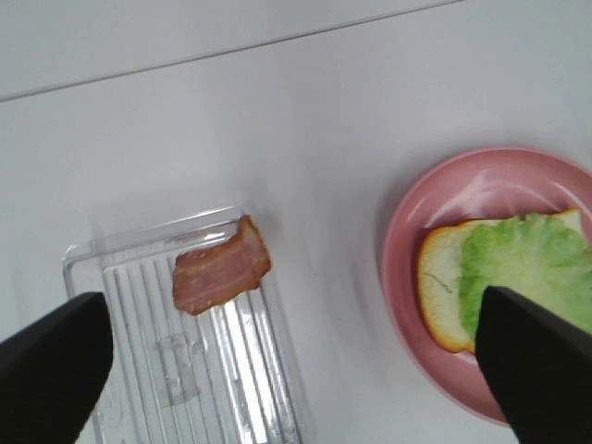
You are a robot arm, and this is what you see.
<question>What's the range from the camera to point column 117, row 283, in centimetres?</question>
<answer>36.9 centimetres.</answer>
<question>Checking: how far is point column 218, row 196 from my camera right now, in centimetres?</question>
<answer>38.1 centimetres.</answer>
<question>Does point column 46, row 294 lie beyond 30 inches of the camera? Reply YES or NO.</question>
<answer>NO.</answer>
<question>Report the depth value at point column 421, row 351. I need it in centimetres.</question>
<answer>34.7 centimetres.</answer>
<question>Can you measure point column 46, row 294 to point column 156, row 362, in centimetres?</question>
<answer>10.3 centimetres.</answer>
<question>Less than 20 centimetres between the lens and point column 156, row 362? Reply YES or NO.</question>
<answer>NO.</answer>
